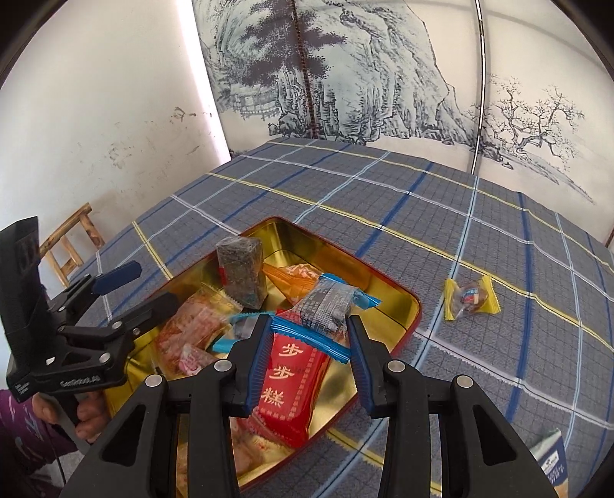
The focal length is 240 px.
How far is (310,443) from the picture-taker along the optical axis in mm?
97

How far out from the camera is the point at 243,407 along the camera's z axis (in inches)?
2.37

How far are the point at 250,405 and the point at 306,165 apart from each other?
463 millimetres

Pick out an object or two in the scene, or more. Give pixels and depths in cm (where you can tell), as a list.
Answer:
- yellow-wrapped candy (470,299): 17.4 cm
- red packet (293,379): 15.6 cm
- plaid tablecloth (383,199): 33.4 cm
- orange packet (295,281): 19.9 cm
- upright dark block snack (241,276): 20.2 cm
- blue-edged clear snack packet (326,310)

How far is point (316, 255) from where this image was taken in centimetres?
22.6

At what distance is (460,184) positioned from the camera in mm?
357

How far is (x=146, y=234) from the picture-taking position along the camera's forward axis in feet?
1.183

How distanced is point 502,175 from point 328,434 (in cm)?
65.2

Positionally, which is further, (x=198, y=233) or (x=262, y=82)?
(x=262, y=82)

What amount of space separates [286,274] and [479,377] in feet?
0.634

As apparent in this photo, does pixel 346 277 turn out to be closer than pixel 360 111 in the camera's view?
Yes

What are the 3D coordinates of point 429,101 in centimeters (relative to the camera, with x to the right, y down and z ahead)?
(30.2, -39.5, 43.1)

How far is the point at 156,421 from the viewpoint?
44 millimetres

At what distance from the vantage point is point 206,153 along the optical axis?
3.196 feet

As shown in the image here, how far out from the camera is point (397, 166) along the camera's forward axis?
418mm

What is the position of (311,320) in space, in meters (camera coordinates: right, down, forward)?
(0.002, 0.028, 0.106)

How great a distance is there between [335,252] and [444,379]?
0.471 ft
